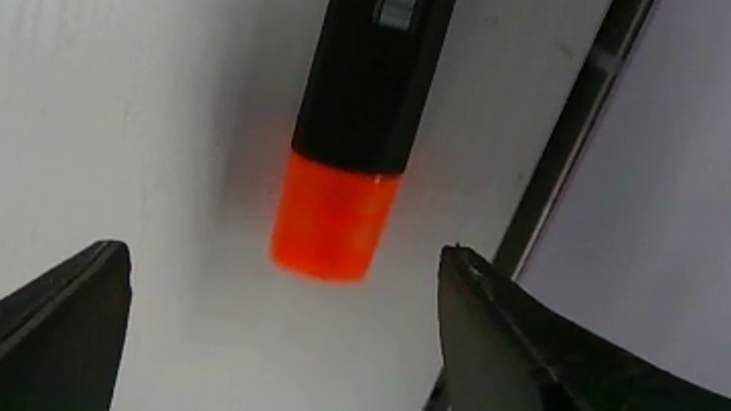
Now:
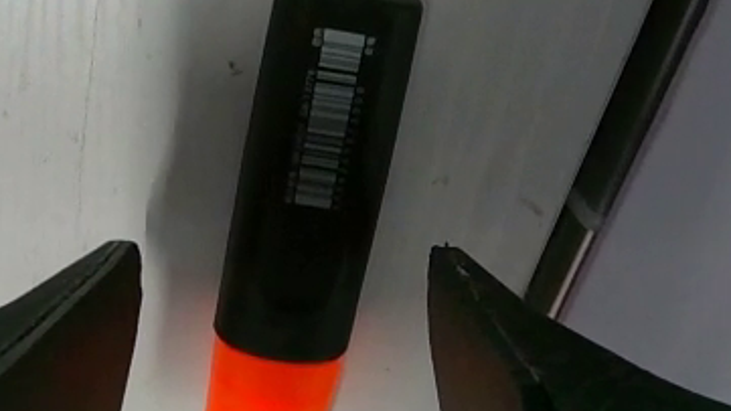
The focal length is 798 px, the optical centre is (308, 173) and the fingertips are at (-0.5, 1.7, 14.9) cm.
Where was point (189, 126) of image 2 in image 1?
out of view
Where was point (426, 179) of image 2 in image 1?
[480, 17]
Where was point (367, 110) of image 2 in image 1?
out of view
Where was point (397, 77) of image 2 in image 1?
out of view
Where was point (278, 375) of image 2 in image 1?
[345, 187]
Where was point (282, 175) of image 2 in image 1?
out of view
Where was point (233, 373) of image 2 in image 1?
[305, 186]
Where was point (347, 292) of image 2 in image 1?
[411, 113]
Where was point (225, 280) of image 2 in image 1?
[306, 100]
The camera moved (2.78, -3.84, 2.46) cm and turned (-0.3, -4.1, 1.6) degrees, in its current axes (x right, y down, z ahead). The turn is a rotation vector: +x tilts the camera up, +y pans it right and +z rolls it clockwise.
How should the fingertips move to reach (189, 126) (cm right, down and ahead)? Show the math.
Same point in image 1: out of view, so can't triangulate
Depth: about 14.9 cm
Right of the camera = (x - centre x) * depth / focal length = (189 - 308) * 14.9 / 798 = -2.2 cm
Down from the camera = (y - centre y) * depth / focal length = (126 - 173) * 14.9 / 798 = -0.9 cm
Offset = (right, down, depth) - fingertips = (-2.2, -0.9, 14.9) - (-0.5, 1.7, 14.9) = (-1.7, -2.6, 0.0) cm
Between the fingers? no
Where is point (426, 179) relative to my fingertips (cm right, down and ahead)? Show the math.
Same point in image 1: (480, 17)
Lens distortion: small
With the camera's turn undone = (480, 17) rotated by (0.3, 4.1, -1.6) degrees = (536, 4)
Disparity in y = 4 - 179 = -175 px
Pixels from centre = 4 - 173 = -169 px
Depth = (focal length * move down - pixels from centre * move ahead) / disparity = (798 * (-3.84) - (-169) * 2.46) / (-175) = (-3064.32 - (-415.74)) / (-175) = -2648.58 / (-175) = 15.1 cm
Right of the camera = (x - centre x) * depth / focal length = (426 - 308) * 15.1 / 798 = 2.2 cm
Down from the camera = (y - centre y) * depth / focal length = (179 - 173) * 15.1 / 798 = 0.1 cm
Offset = (right, down, depth) - fingertips = (2.2, 0.1, 15.1) - (-0.5, 1.7, 14.9) = (2.7, -1.6, 0.2) cm
Between the fingers? maybe
